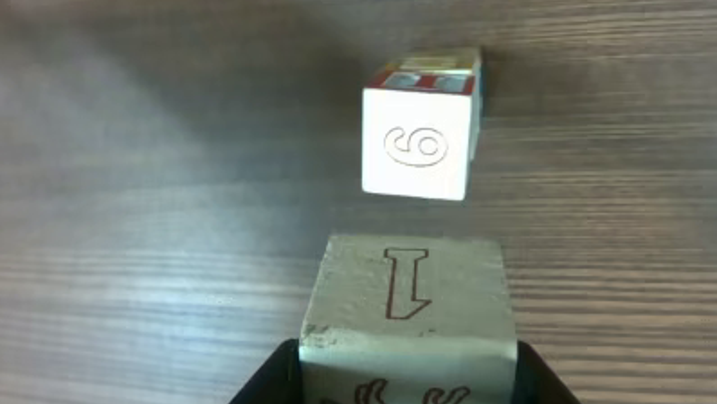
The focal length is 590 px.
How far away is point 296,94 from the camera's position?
0.848 ft

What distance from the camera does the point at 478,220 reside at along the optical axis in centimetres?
26.1

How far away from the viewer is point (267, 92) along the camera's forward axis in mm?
261

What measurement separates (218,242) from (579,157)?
0.175 m

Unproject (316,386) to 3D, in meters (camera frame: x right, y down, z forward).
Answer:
(-0.006, 0.026, 0.086)

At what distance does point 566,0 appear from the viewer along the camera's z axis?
217 millimetres

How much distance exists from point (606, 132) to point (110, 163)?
0.758ft

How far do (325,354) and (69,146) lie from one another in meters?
0.257

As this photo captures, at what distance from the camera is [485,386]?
83 mm

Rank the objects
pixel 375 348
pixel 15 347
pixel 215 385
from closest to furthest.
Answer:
pixel 375 348, pixel 215 385, pixel 15 347

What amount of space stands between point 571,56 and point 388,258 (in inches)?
6.42

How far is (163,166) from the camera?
28.8cm

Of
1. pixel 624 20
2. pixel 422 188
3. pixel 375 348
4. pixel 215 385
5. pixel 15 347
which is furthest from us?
pixel 15 347

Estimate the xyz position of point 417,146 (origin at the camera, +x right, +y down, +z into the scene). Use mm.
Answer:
(16, -15, 161)

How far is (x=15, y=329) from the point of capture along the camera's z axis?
0.353m

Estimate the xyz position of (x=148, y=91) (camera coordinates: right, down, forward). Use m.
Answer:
(-0.096, -0.052, 0.275)

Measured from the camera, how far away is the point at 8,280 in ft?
1.115

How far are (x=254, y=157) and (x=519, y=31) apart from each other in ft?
0.431

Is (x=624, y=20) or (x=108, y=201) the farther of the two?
(x=108, y=201)

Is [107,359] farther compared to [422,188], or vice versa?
[107,359]

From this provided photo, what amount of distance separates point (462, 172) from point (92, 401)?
0.972 feet

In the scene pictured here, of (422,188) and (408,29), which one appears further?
(408,29)

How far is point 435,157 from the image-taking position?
0.161 meters
